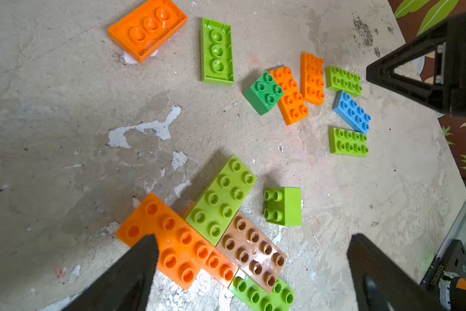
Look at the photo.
Q1. If a detector's box for the lime brick near (283,199) landed squarely on the orange brick near (150,25), is the box displaced to the left or right of where it belongs?
A1. left

Q2. If the orange brick near (150,25) were knocked directly away from the lime brick near (283,199), would it slide toward the right or left edge of the picture?
A2. left

